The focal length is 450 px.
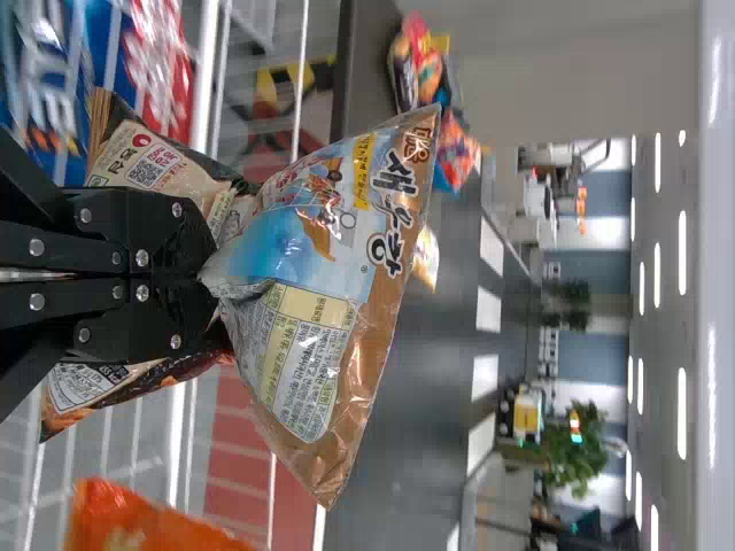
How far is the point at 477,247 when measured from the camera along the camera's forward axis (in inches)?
215.50

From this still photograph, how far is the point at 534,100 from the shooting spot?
1.65 m

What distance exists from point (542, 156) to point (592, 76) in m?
5.92

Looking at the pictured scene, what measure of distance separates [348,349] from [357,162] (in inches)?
2.76

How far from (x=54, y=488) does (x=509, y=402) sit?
23.806ft

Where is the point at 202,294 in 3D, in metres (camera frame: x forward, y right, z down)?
(0.165, -0.062, 0.008)

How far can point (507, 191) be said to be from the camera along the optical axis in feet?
19.82

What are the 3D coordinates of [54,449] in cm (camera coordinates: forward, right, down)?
(28.0, -19.9, 11.1)

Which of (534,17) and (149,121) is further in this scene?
(534,17)

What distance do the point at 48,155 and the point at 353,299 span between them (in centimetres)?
28.4

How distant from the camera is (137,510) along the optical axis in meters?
0.29

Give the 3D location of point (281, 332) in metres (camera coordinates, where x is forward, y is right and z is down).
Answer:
(0.156, -0.031, 0.020)

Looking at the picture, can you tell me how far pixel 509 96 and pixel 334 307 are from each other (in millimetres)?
1705

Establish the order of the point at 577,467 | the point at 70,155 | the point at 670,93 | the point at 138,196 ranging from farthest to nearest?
the point at 577,467 > the point at 670,93 > the point at 70,155 > the point at 138,196

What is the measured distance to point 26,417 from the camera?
0.867 ft

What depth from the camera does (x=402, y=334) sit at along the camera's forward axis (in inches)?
140.54

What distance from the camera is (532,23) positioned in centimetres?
137.1

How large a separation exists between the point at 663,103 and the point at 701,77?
1665 millimetres

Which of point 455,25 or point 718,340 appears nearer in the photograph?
point 718,340

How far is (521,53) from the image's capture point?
1.46 meters

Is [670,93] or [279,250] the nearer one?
[279,250]

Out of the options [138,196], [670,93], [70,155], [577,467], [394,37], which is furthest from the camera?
[577,467]

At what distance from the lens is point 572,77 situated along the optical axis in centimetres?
151.3
